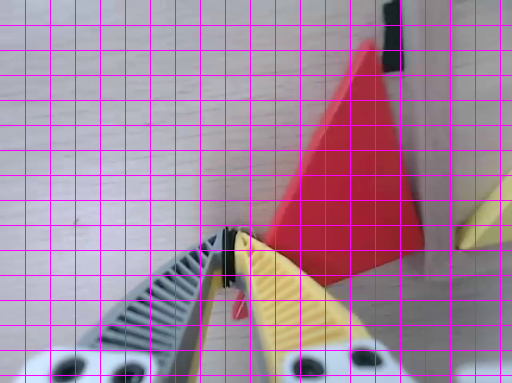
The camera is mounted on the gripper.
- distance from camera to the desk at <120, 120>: 11.5 centimetres
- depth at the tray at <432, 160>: 11.9 centimetres
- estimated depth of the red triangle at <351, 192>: 12.2 centimetres
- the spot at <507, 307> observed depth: 13.8 centimetres
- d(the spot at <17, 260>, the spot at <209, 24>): 10.1 centimetres
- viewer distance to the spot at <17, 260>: 12.5 centimetres
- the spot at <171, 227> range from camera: 12.5 centimetres
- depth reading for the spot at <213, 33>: 10.9 centimetres
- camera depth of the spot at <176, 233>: 12.6 centimetres
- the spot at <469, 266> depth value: 13.2 centimetres
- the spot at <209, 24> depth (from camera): 10.8 centimetres
